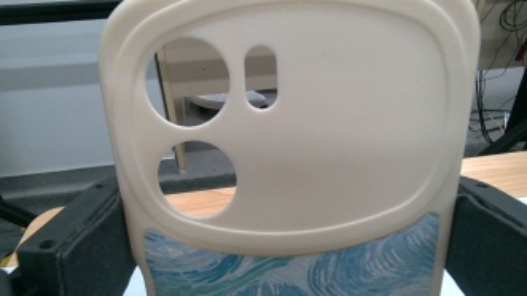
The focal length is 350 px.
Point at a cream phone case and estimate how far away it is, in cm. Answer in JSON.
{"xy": [293, 139], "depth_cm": 7.2}
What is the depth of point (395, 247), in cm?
7.9
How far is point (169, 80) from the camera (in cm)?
127.1
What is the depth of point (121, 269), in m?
0.082
